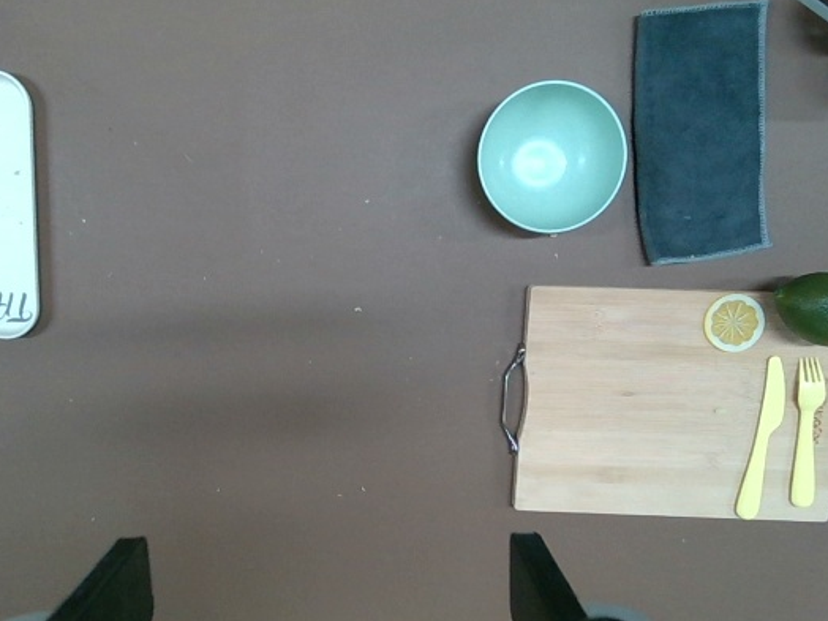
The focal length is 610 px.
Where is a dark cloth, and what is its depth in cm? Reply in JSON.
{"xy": [700, 130], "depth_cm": 58.0}
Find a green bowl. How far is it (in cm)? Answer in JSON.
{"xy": [553, 155], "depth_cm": 57.8}
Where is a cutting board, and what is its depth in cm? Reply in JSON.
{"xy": [637, 398], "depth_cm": 62.0}
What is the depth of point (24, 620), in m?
0.683
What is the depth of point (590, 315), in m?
0.609
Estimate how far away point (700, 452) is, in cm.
62.7
